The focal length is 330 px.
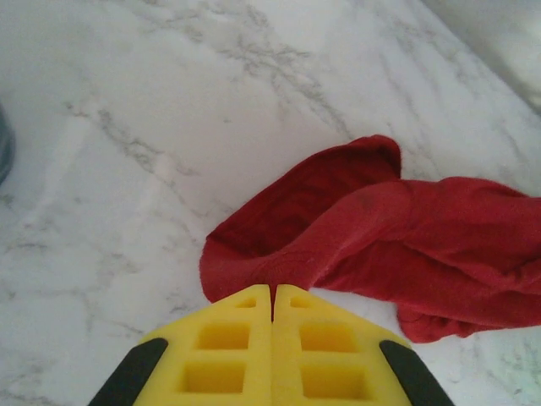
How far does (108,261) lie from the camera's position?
0.698ft

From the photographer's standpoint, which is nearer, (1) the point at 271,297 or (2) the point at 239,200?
(1) the point at 271,297

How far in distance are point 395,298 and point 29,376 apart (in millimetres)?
272

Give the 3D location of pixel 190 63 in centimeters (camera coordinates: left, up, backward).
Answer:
(6.1, 10.7, -25.6)

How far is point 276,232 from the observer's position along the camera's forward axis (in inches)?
10.35

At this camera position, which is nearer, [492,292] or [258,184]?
[258,184]

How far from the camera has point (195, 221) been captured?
242 millimetres

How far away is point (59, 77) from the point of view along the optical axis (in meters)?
0.214

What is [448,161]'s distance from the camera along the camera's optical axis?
1.265 ft

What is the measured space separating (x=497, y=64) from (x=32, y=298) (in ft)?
1.911

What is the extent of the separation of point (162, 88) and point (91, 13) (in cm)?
6.7

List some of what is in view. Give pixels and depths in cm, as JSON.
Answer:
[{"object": "deep red cloth t-shirt", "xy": [406, 237], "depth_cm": 30.4}]

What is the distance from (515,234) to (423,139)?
141mm

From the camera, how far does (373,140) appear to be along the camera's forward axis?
0.310 metres

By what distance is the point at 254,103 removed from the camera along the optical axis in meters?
0.277

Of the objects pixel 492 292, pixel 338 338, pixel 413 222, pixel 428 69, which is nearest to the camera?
pixel 338 338

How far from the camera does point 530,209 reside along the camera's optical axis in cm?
35.6

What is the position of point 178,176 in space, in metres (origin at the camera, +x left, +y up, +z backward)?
(0.066, 0.018, -0.240)
